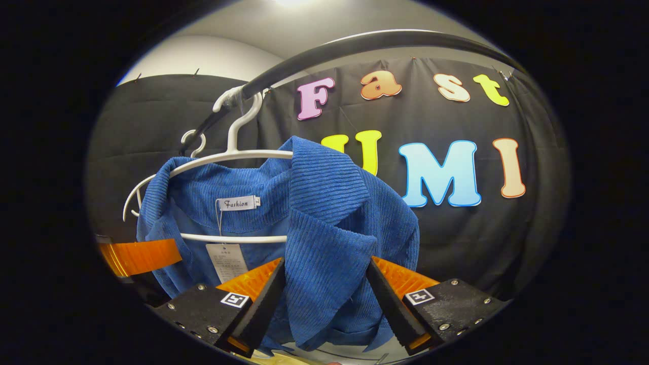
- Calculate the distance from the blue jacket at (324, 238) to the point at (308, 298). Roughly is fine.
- Approximately 7 cm.
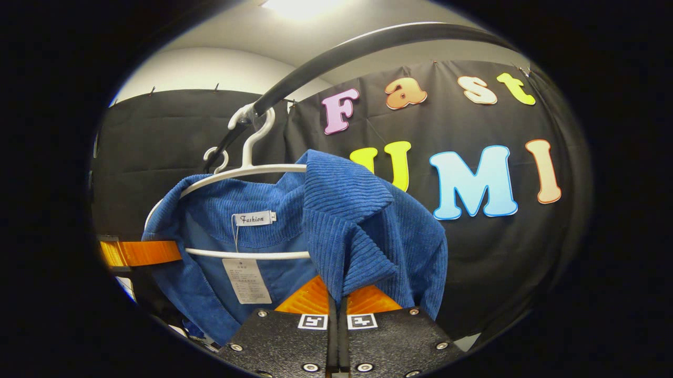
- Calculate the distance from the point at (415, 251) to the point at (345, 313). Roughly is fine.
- Approximately 13 cm.
